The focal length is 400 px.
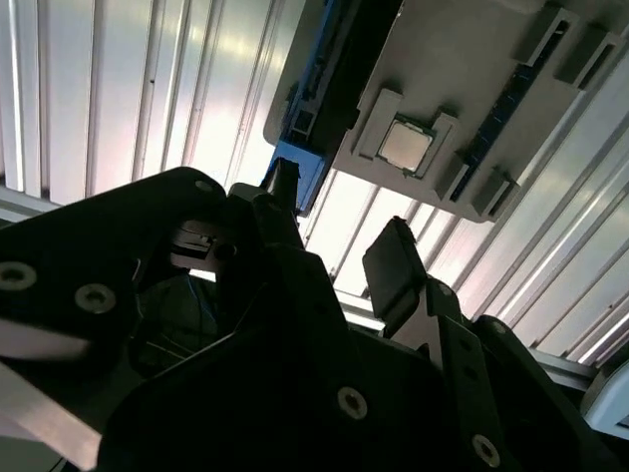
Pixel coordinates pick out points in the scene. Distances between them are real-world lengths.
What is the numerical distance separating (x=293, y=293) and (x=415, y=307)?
5.2 centimetres

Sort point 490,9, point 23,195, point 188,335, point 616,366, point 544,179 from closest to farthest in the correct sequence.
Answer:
point 490,9 < point 544,179 < point 23,195 < point 616,366 < point 188,335

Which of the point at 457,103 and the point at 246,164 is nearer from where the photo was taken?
the point at 457,103

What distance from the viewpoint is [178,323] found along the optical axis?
1525 millimetres

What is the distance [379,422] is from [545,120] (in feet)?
1.021

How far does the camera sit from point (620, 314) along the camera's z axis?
0.404 meters

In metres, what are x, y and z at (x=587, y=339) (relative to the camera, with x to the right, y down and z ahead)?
(0.295, 0.112, 0.425)

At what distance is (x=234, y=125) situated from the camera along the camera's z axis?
0.319 metres

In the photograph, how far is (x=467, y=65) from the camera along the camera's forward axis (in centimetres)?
28.0

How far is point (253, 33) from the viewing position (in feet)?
0.928

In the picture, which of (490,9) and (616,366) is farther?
(616,366)

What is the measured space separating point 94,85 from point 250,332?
0.312m

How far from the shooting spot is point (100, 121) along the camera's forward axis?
0.321 meters

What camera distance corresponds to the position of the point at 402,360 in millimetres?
88

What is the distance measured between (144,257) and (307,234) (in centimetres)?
29.5

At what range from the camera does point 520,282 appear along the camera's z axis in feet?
1.277

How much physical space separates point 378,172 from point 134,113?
0.670ft

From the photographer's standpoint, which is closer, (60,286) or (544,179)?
(60,286)

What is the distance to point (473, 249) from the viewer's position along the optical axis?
1.220ft

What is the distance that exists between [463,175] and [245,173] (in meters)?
0.177

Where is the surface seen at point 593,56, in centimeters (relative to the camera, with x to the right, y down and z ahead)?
(18.2, -11.7, 25.5)

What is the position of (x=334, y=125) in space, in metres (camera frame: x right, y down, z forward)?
(0.008, -0.045, 0.159)

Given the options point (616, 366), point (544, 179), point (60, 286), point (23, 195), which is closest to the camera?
point (60, 286)
